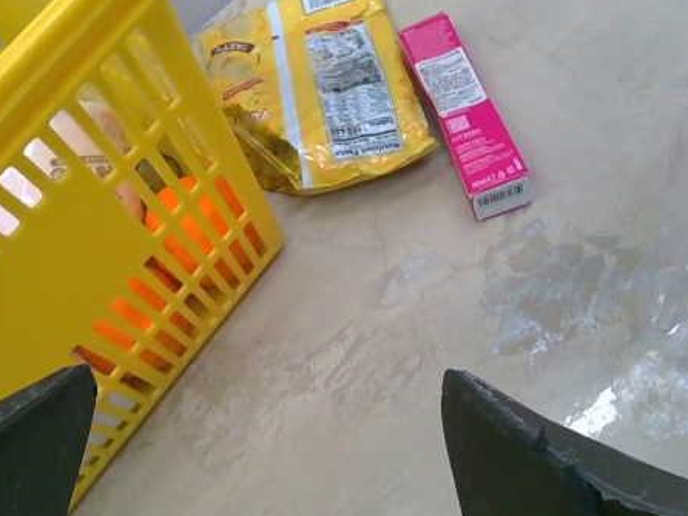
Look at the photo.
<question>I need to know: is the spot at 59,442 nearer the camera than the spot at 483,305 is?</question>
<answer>yes</answer>
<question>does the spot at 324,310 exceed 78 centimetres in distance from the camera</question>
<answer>no</answer>
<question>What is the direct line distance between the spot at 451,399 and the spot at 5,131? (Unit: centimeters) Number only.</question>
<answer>18</answer>
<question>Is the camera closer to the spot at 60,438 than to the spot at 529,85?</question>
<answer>yes</answer>
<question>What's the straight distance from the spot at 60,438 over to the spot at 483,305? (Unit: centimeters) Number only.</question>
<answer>29</answer>
